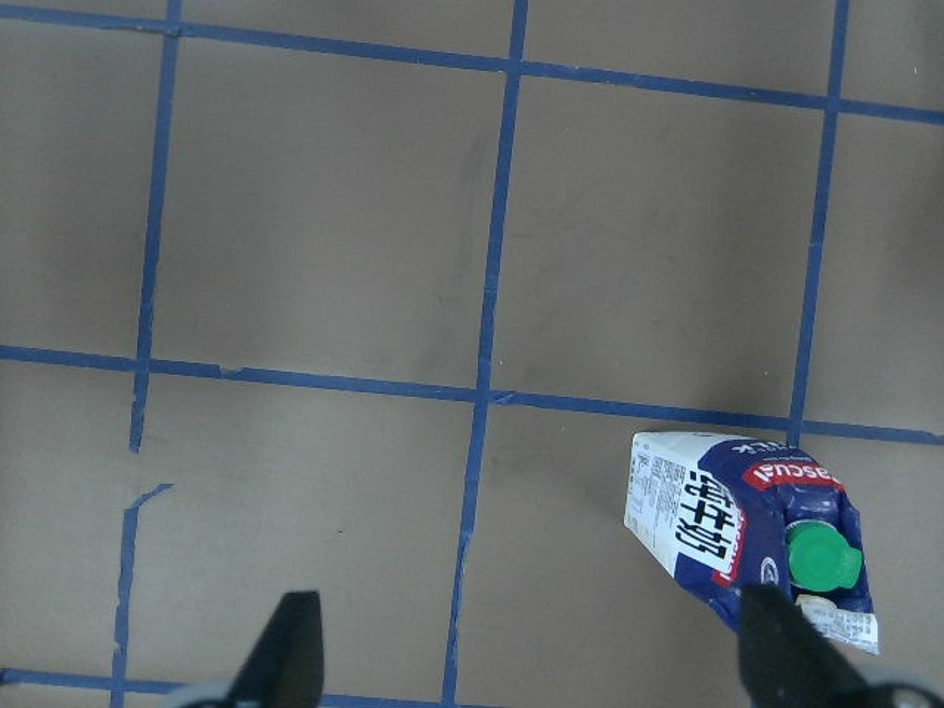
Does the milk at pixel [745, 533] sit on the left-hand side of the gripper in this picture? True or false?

False.

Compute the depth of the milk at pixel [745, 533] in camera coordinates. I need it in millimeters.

Roughly 359 mm.

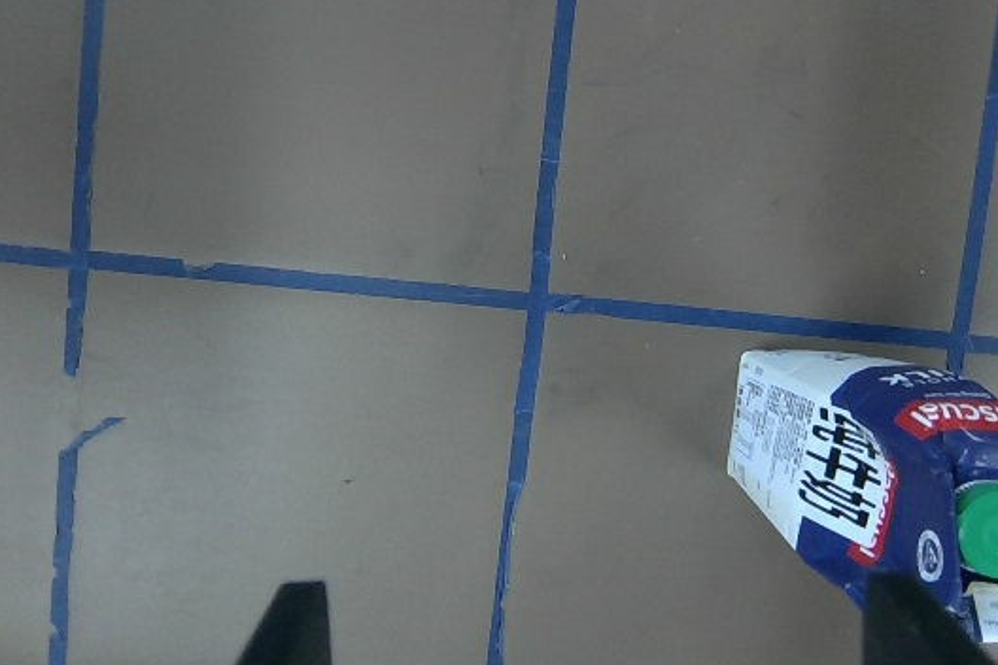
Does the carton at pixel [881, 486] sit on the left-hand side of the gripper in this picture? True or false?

False.

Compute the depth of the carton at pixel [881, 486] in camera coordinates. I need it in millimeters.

Roughly 345 mm.

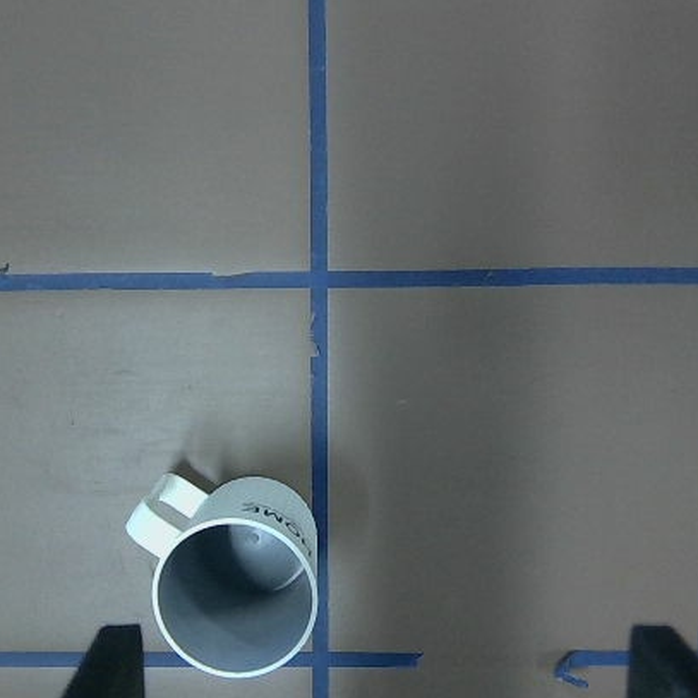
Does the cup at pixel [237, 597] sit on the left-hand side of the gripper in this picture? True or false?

True.

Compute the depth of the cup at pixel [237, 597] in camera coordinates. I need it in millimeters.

Roughly 479 mm.

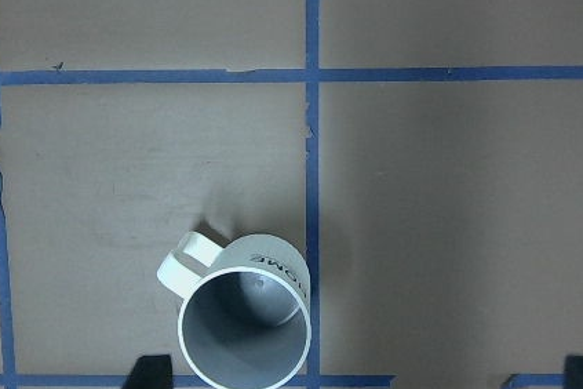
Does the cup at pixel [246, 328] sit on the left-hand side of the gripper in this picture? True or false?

True.

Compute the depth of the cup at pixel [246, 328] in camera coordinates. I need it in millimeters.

Roughly 482 mm.

